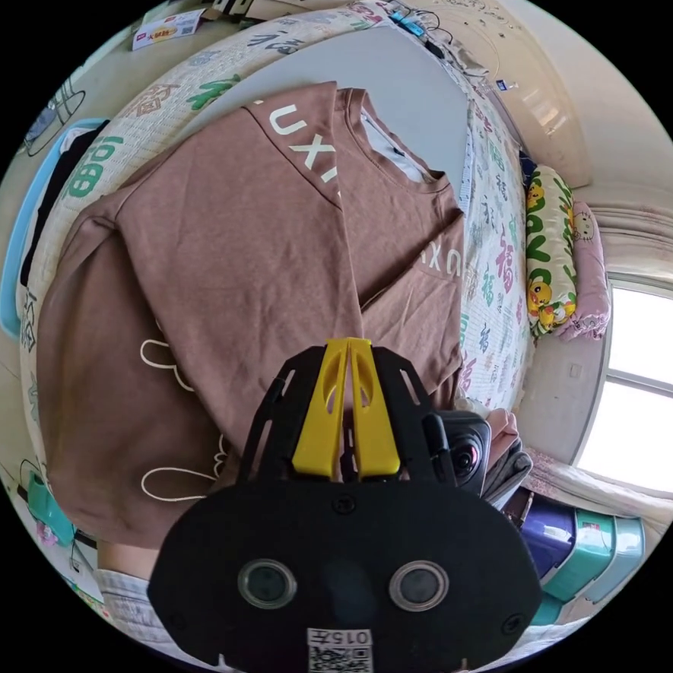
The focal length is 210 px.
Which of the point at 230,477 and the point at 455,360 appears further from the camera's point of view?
the point at 455,360

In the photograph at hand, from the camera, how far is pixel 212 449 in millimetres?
160

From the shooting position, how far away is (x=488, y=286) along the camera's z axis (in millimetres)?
412

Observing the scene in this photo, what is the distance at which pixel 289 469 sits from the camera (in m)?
0.061

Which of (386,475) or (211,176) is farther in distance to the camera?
(211,176)

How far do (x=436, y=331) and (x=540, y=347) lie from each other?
120.5 centimetres

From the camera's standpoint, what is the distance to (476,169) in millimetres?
356

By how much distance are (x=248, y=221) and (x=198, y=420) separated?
0.558ft

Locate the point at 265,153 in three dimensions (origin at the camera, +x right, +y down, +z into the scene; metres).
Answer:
(-0.065, -0.160, 0.141)

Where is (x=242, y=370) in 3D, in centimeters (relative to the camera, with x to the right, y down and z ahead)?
(-7.7, 2.8, 16.6)

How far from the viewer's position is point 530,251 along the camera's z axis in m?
0.603

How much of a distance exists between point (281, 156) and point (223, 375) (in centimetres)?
19.8

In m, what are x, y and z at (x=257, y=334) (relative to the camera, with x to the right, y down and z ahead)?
(-0.065, -0.002, 0.170)

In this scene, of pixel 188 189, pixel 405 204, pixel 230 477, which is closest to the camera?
pixel 188 189

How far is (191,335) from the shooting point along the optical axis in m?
0.140

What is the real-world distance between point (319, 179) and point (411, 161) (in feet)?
0.549

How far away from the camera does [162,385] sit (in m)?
0.136

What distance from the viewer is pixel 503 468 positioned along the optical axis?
0.225 m

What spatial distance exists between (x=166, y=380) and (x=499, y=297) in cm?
67.6

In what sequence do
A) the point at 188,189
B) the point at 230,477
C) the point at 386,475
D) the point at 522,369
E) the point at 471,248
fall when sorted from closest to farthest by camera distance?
1. the point at 386,475
2. the point at 188,189
3. the point at 230,477
4. the point at 471,248
5. the point at 522,369

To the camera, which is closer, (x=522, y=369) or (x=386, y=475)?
(x=386, y=475)

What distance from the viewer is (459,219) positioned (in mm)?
275

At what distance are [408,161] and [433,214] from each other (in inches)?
3.43
